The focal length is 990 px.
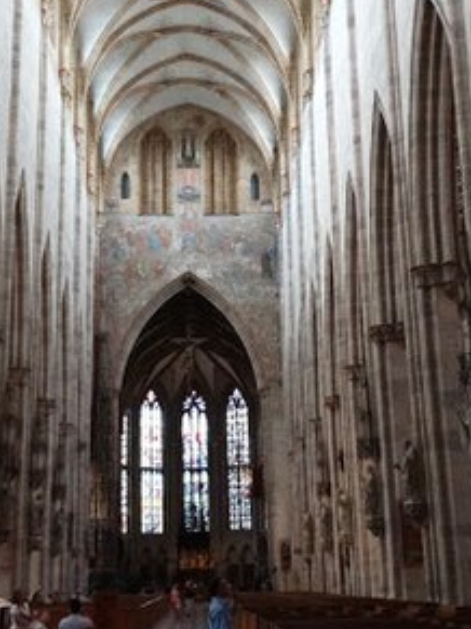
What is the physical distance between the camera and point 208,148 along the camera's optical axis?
3792cm

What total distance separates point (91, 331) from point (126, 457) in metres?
16.8

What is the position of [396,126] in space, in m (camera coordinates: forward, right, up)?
(16.04, 2.58, 3.00)

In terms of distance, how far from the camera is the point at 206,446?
5066cm

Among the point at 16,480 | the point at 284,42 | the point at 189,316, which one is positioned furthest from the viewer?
the point at 189,316

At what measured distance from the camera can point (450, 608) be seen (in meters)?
12.1

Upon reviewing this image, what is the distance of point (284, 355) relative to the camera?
113ft

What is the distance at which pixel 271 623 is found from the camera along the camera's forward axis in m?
10.7

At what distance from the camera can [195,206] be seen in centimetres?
3667

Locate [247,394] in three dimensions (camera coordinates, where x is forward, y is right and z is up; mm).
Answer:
(49656, 598, -4053)

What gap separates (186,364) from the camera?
5150 cm

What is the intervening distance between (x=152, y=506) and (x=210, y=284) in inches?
686

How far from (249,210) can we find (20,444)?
19710 mm

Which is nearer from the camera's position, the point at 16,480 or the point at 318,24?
the point at 16,480

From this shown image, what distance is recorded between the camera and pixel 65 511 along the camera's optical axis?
26944mm

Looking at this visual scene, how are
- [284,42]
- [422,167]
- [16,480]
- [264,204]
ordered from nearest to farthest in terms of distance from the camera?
[422,167]
[16,480]
[284,42]
[264,204]

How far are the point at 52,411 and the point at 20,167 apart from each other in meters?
7.05

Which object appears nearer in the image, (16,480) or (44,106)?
(16,480)

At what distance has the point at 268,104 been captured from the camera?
3467cm

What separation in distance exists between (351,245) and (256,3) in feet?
42.6

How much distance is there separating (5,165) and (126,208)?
17846mm

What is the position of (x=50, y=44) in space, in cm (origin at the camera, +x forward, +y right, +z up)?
(2444, -449, 654)

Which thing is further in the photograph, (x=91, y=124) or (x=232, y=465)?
(x=232, y=465)
